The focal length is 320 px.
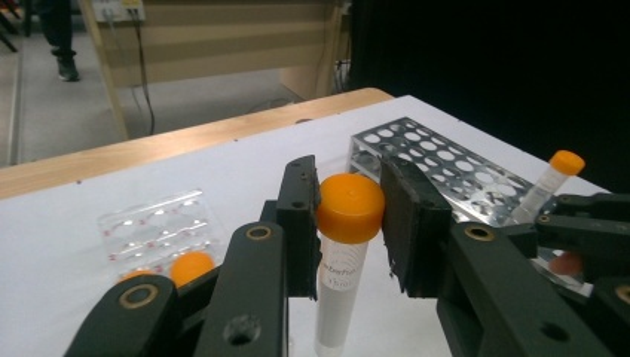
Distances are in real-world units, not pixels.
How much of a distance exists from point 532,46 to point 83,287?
1.122 meters

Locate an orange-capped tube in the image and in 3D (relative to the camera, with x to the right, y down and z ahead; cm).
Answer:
(349,213), at (1.1, 1.1, 9.9)

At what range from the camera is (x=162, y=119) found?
1.807 metres

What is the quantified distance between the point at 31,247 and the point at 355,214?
1.127 feet

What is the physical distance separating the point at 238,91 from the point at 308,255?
2278 mm

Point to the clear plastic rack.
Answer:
[159, 226]

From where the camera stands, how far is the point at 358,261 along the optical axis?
0.386 feet

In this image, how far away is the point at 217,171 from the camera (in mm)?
414

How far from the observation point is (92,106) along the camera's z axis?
194.9 cm

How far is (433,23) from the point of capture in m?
1.186

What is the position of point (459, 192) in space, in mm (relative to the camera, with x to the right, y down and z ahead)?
(136, 13, 304)

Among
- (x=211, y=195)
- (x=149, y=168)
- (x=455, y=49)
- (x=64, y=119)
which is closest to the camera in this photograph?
(x=211, y=195)

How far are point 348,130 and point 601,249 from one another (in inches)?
15.23

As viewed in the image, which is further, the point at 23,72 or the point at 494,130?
the point at 23,72

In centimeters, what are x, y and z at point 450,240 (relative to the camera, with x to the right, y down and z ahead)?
(3.1, 1.4, 7.3)

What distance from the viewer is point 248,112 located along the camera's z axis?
1.974 metres

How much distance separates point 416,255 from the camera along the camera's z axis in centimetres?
8.0

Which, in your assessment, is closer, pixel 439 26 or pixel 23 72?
pixel 439 26

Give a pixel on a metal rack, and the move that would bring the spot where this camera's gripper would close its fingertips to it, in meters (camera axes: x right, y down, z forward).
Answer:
[437,158], offset (0.123, -0.024, 0.237)

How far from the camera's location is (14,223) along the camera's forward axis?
317mm
